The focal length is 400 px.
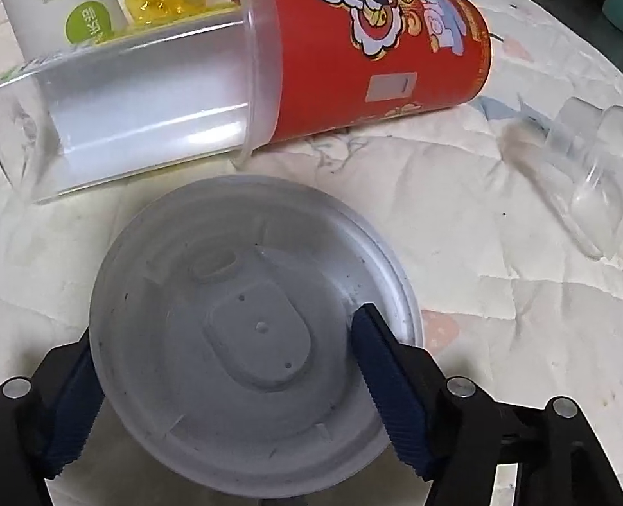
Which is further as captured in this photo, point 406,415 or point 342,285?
point 342,285

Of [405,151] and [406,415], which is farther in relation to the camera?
[405,151]

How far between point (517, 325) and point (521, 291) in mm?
14

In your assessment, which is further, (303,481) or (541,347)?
(541,347)

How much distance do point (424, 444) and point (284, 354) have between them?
0.185ft

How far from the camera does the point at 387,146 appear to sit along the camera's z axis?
0.550 feet

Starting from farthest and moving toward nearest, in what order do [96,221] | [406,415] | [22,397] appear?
[96,221] > [406,415] > [22,397]

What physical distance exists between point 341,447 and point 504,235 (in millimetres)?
103

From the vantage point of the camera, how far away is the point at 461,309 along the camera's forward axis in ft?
0.440

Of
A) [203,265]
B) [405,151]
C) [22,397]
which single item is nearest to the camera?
[22,397]

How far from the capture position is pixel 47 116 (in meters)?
0.134

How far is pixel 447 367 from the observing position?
0.124 m

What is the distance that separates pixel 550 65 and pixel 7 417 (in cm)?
32.2

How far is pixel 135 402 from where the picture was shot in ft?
0.303

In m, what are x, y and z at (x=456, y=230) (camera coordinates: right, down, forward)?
(0.058, -0.007, 0.149)

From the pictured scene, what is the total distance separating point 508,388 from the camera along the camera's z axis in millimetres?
121

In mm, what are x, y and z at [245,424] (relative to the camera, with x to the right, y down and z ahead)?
(-17, 50, 106)

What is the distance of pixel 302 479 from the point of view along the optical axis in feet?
0.315

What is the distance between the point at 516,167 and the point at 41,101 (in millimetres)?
214

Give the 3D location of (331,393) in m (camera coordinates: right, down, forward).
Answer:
(0.007, 0.042, 0.115)

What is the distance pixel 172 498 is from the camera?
9.8 centimetres

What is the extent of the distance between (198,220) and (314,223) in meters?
0.036

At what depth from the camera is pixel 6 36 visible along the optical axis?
8.03 inches
